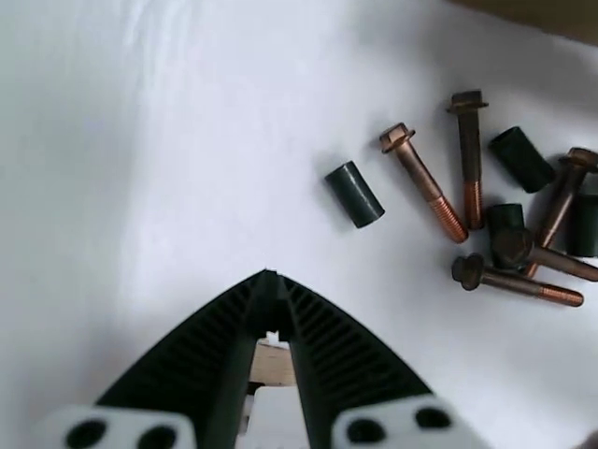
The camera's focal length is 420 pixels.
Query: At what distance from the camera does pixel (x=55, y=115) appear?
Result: roughly 22.9 cm
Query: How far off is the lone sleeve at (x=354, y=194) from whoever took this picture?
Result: roughly 21.5 cm
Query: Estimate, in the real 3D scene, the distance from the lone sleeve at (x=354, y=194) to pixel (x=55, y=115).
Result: roughly 16.7 cm
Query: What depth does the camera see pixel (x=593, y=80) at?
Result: roughly 23.2 cm
